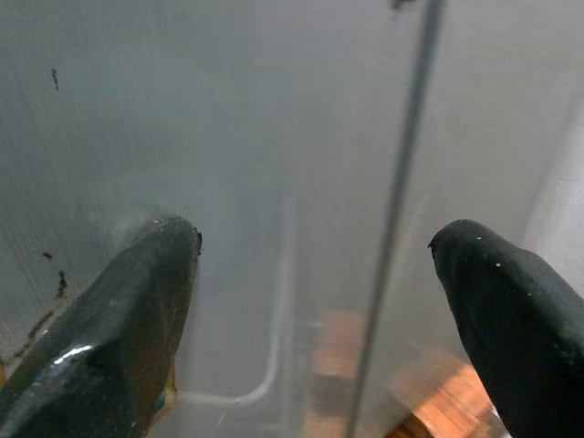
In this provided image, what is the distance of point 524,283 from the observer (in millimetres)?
66

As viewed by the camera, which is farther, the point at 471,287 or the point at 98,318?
the point at 471,287

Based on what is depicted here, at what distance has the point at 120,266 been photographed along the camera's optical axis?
6.9 cm

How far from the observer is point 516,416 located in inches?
2.77

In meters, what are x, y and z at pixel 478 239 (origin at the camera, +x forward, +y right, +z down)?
(0.083, 0.043, 0.005)

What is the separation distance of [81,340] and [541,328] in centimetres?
7.4

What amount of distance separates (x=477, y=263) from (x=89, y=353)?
0.076 meters

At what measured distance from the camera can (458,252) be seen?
0.088m

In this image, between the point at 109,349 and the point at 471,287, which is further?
the point at 471,287

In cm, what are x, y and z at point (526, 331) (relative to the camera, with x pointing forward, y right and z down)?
(6.4, 4.2, 2.1)

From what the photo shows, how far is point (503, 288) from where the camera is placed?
7.0 cm

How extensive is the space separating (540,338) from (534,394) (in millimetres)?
12

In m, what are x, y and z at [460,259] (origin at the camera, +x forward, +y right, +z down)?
(0.087, 0.041, 0.011)

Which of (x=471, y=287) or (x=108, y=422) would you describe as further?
(x=471, y=287)

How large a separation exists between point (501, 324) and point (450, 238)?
0.088 feet

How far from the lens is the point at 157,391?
7.4 centimetres

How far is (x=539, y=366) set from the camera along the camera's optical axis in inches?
2.44

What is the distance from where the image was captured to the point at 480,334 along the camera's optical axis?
0.260 ft

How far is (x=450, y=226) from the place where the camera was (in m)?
0.098
